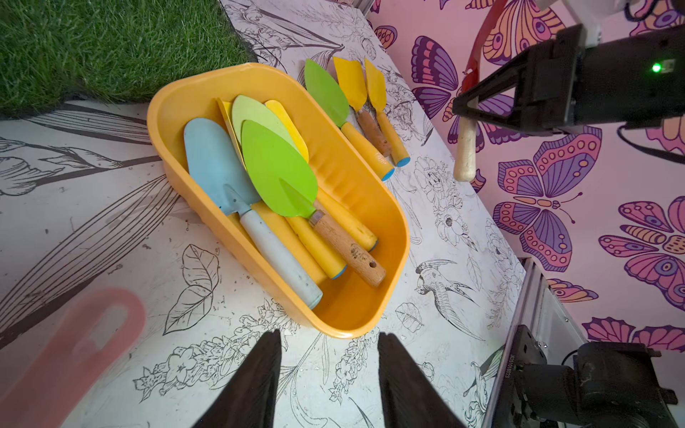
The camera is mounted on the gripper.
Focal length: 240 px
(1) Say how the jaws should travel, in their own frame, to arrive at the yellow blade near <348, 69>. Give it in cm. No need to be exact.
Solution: 3 cm to the right; 10 cm up; 41 cm forward
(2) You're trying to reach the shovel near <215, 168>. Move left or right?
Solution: Left
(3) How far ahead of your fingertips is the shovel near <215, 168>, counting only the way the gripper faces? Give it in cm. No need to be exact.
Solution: 15 cm
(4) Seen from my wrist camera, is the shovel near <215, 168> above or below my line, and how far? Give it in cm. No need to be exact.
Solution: 2 cm up
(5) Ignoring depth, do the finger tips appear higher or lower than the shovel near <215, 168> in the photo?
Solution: Lower
